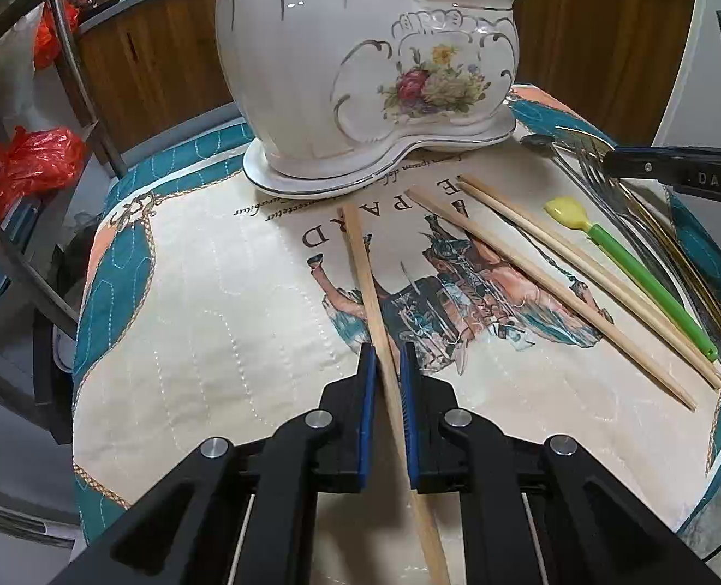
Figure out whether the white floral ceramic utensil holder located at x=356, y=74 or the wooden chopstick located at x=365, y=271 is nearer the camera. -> That would be the white floral ceramic utensil holder.
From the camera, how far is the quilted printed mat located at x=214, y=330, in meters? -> That's 0.144 m.
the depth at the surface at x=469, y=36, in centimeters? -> I'd say 12.4 cm.
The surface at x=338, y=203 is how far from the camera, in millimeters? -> The depth is 183 mm.
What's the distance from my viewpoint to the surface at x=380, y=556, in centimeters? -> About 8.7 cm.
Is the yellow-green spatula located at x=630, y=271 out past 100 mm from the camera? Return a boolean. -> true
